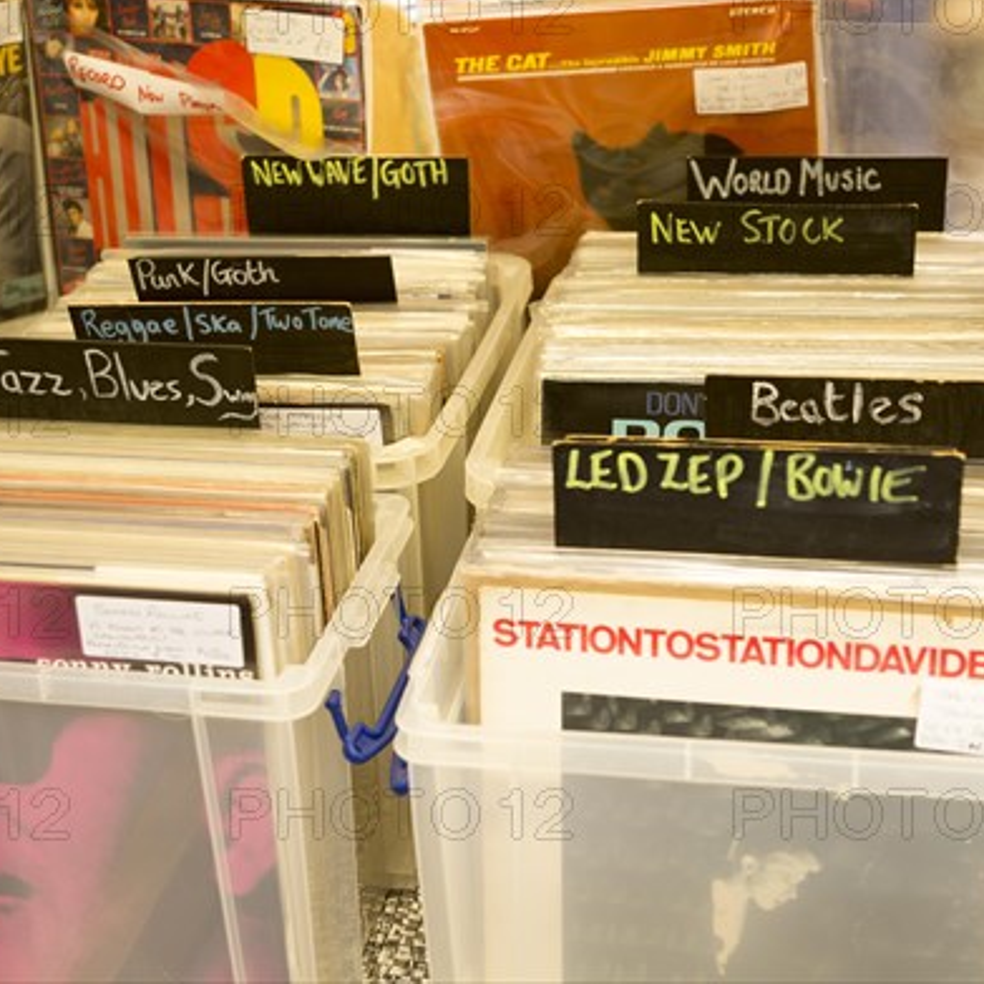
the black label card at (756, 499) length estimate:
22 centimetres
length of the album cover at (612, 106):
29 centimetres
the album cover at (612, 106) z-depth:
187 centimetres
est. distance the album cover at (612, 106) to the blue crate handle at (388, 715):
64 centimetres
sensor-to-black label card at (756, 499) distance:
132 centimetres
